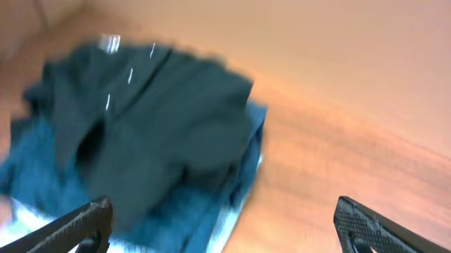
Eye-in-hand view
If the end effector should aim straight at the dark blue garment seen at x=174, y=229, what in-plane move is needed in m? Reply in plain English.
Adjust 0.051 m to the left and 0.120 m down.

